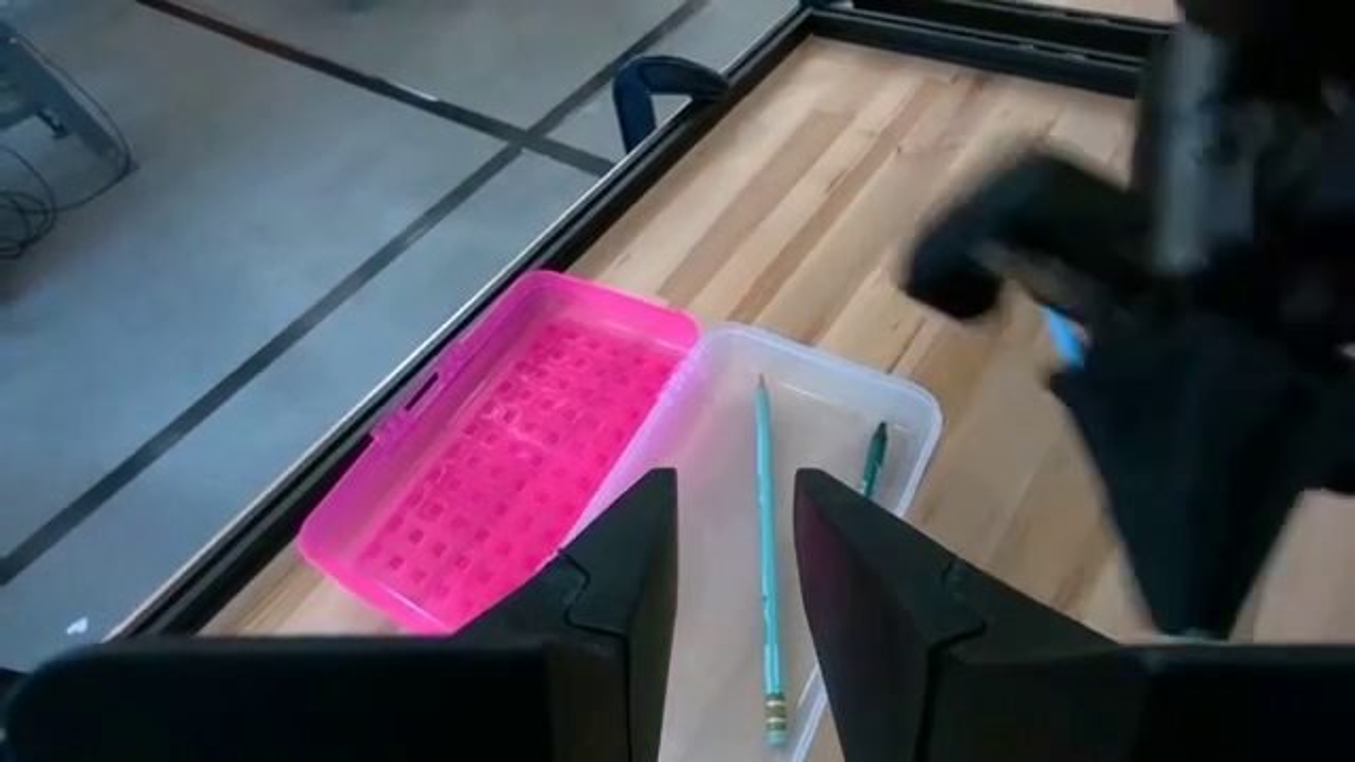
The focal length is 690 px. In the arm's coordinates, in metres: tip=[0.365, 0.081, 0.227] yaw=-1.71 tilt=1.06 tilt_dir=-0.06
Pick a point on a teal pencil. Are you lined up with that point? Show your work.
Teal pencil: at (767, 555)
Where the gripper would land if lowered straight down: below the picture
Offset right in the picture ≈ 0.002 m
Offset up in the picture ≈ 0.100 m
Picture right, in the arm's axes = (cos(yaw), sin(yaw)) = (cos(-1.71), sin(-1.71)) = (-0.139, -0.990)
Picture up, in the arm's axes = (-sin(yaw), cos(yaw)) = (0.990, -0.139)
Move = offset right × picture right + offset up × picture up = 0.002 × (-0.139, -0.990) + 0.100 × (0.990, -0.139) = (0.099, -0.016) m
Target = tip + move = (0.365, 0.081) + (0.099, -0.016) = (0.464, 0.065) m
Distance to move = √(0.099² + (-0.016)²) = 0.100 m
Lined up (within 0.02 m)? 0.100 ≥ 0.02, so no
